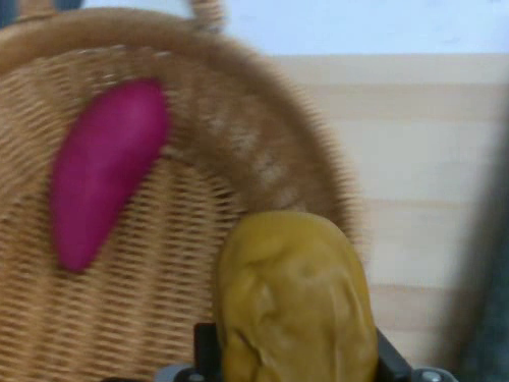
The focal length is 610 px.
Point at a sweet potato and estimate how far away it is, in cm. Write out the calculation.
Pixel: (104, 168)
Endpoints: (53, 239), (154, 79)
Apparent size = √((154 - 53)² + (239 - 79)²) = 189 px
Real size ≈ 10.4 cm
Depth = focal length × real size / apparent size = 610 × 10.4 / 189 = 33.6 cm
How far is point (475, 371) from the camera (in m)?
0.28
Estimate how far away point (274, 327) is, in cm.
14.8
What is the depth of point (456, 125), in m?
0.34
